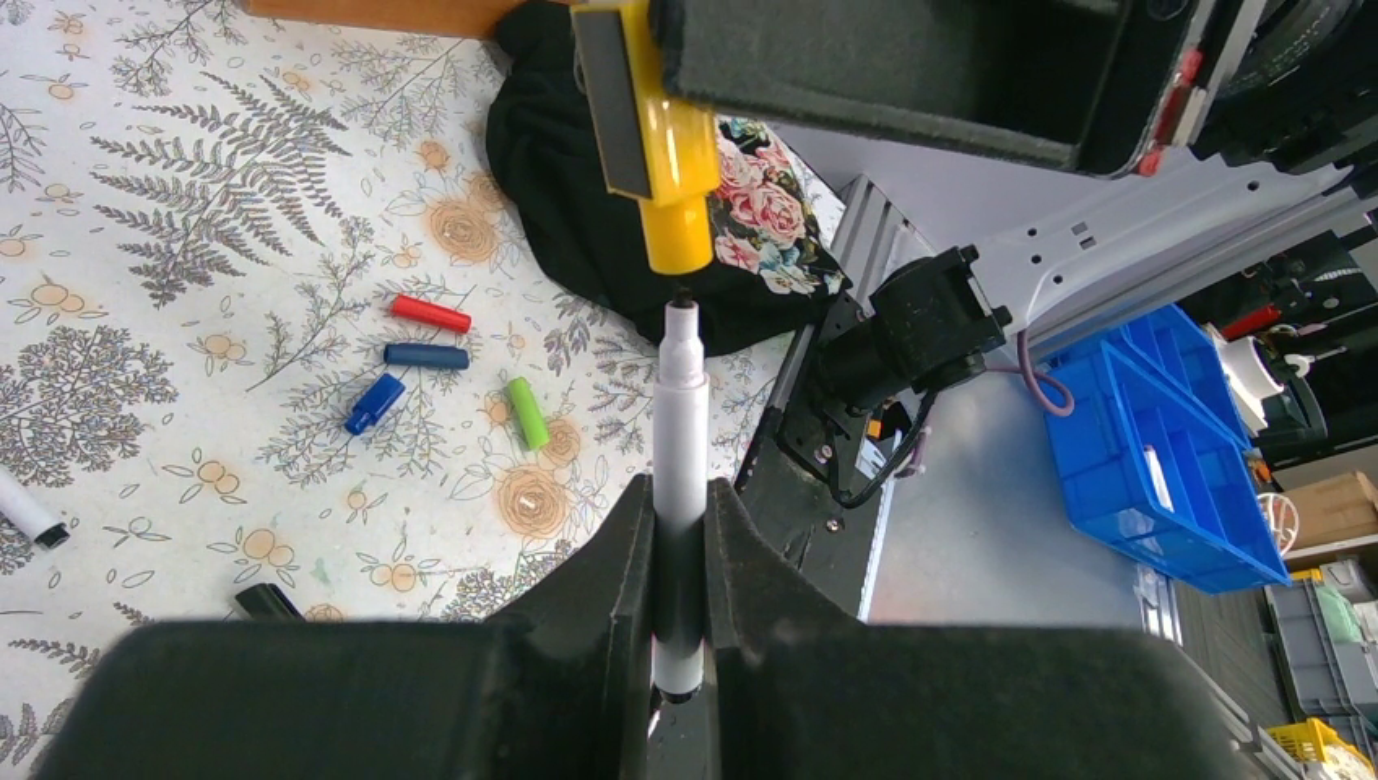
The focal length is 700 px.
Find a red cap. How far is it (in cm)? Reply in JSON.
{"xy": [413, 309], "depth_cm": 37.0}
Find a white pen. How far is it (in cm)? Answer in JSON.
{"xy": [41, 527], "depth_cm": 24.7}
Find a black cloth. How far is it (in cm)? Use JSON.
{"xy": [580, 220], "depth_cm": 44.2}
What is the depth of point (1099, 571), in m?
0.727
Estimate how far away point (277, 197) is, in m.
0.360
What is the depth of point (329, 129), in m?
0.396
